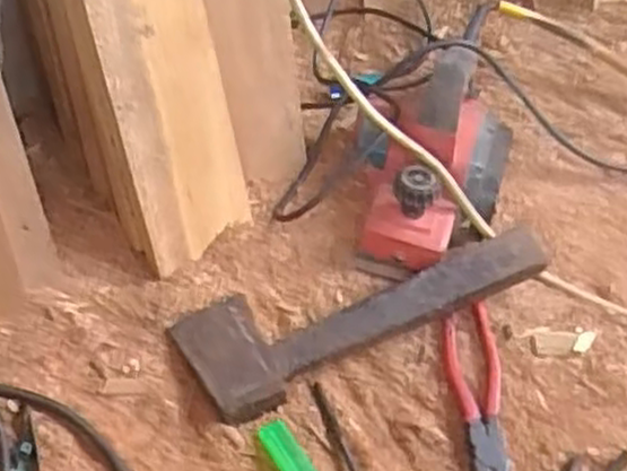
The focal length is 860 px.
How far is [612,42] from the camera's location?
107.8 cm

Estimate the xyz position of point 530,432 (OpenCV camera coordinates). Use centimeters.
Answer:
(17.9, 16.2, 77.9)

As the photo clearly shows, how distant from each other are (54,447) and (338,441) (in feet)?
0.78

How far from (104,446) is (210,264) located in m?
0.20

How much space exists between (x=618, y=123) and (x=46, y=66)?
642mm

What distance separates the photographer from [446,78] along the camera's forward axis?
2.773ft

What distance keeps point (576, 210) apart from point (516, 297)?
14.3 centimetres

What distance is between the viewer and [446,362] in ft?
2.63

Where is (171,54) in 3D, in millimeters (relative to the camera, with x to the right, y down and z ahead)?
(-128, -162, 748)

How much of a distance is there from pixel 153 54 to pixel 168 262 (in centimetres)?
20.3

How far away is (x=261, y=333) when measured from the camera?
0.81 m

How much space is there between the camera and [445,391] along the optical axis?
0.79 m

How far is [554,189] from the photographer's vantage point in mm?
964

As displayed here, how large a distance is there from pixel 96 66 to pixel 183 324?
25.2cm

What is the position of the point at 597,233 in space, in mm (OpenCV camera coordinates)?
(284, -6, 922)

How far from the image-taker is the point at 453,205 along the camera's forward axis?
2.796 ft

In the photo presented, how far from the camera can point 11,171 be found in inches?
28.09

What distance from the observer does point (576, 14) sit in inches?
44.02
